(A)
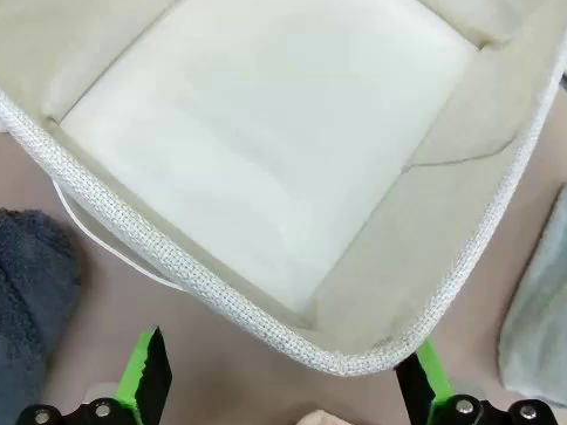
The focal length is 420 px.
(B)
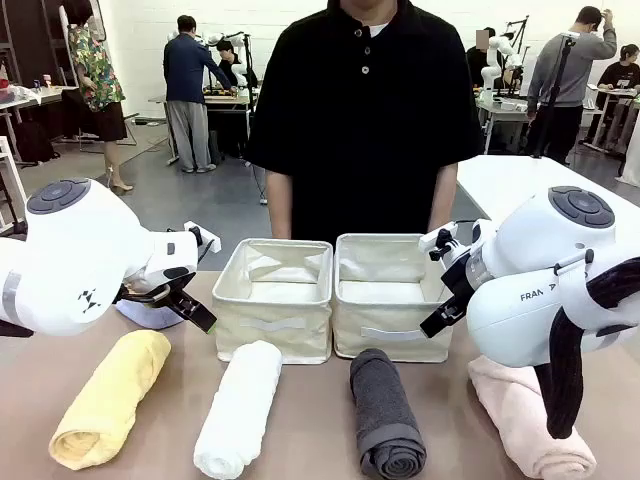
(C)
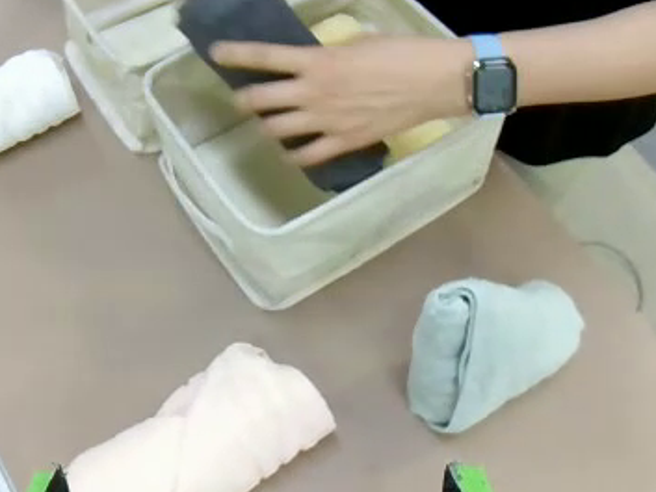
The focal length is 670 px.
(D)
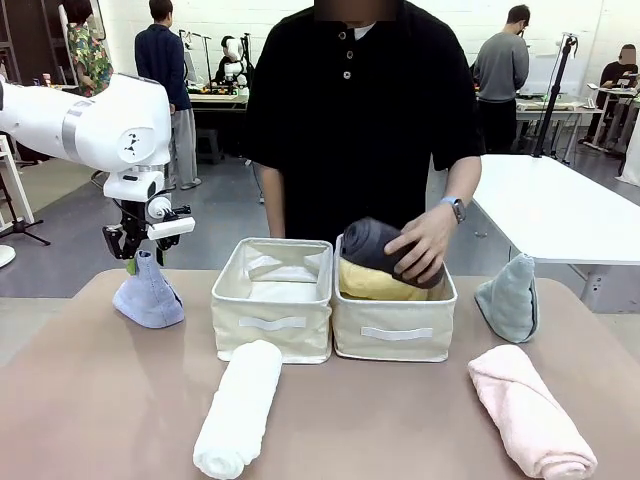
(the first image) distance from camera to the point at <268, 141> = 26 centimetres
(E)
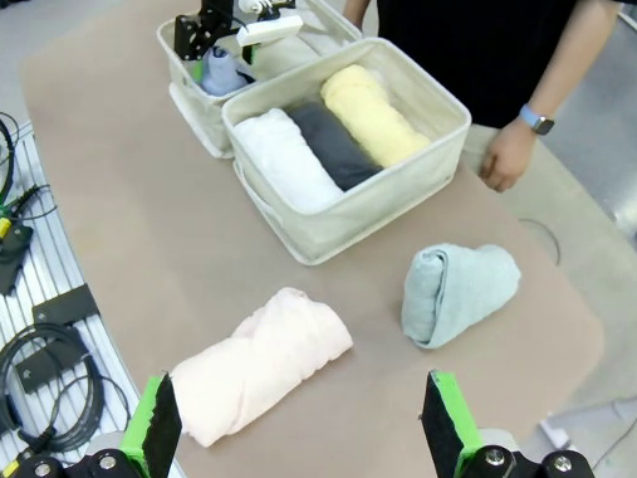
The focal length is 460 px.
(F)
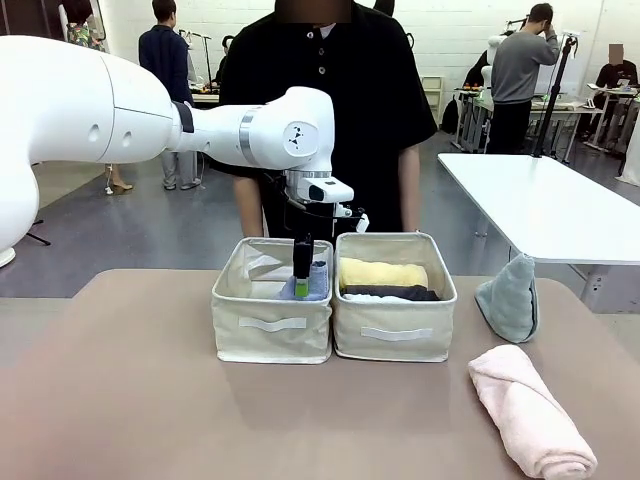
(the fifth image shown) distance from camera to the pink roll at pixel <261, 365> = 50 centimetres
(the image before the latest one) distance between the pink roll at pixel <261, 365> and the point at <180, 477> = 31 centimetres
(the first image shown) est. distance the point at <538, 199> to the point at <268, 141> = 22 centimetres
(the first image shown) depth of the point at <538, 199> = 29 centimetres
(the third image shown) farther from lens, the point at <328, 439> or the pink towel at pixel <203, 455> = The point at <328, 439>
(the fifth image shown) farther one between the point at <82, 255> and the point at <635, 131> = The point at <635, 131>
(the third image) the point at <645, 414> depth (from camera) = 60 centimetres
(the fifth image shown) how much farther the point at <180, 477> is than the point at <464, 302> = 13 centimetres
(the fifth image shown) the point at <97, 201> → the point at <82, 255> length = 10 centimetres
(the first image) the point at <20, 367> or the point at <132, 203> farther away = The point at <132, 203>
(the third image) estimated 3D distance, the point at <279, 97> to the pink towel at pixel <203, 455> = 28 centimetres
